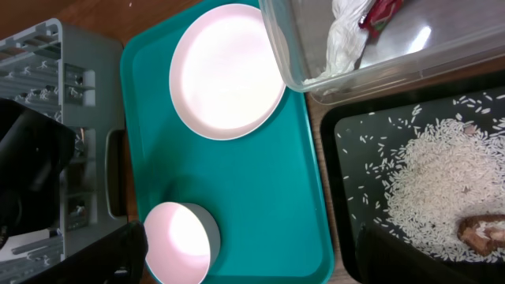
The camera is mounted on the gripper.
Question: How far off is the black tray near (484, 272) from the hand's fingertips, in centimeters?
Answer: 28.6 centimeters.

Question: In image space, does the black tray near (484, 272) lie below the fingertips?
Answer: Yes.

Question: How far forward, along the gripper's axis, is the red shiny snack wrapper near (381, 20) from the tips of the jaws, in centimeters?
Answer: 22.1 centimeters.

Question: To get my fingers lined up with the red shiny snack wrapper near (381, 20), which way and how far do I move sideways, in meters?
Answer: 0.135 meters to the right.

